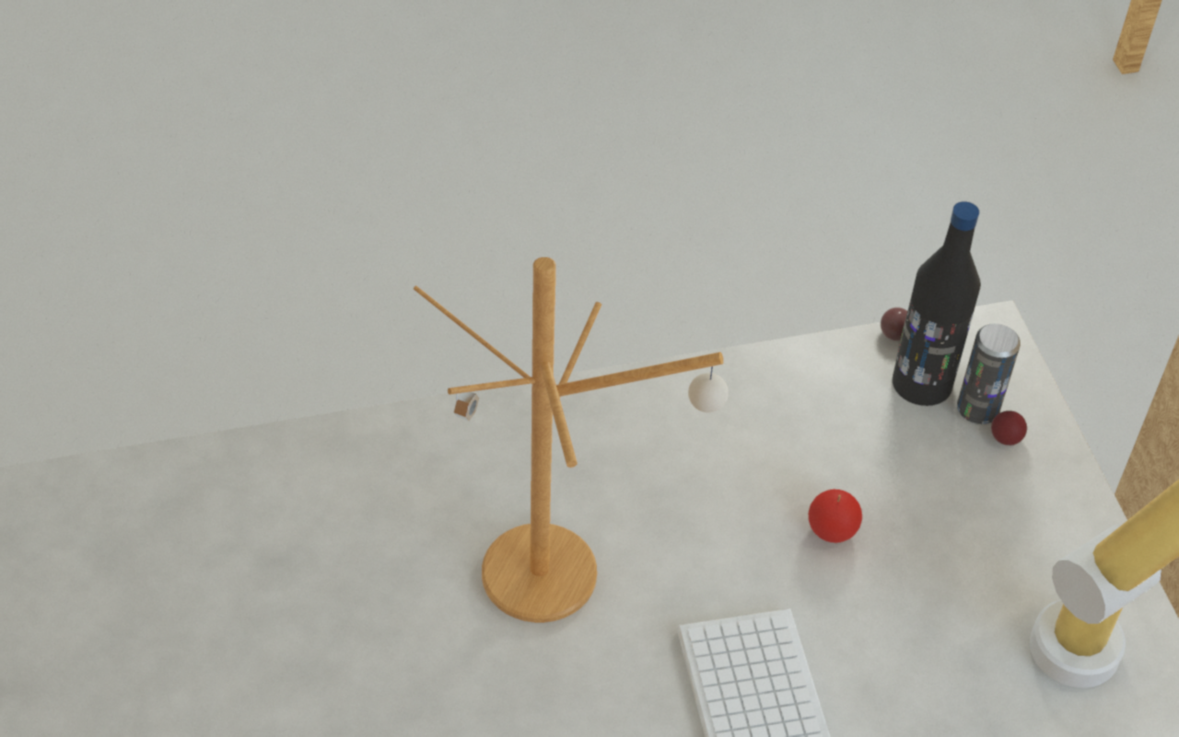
farther from lens, the nut at pixel [466, 405] or the ball at pixel [893, 322]: The ball
the can at pixel [988, 373] distance from lens: 2.2 m
range to the point at [710, 416]: 2.3 m
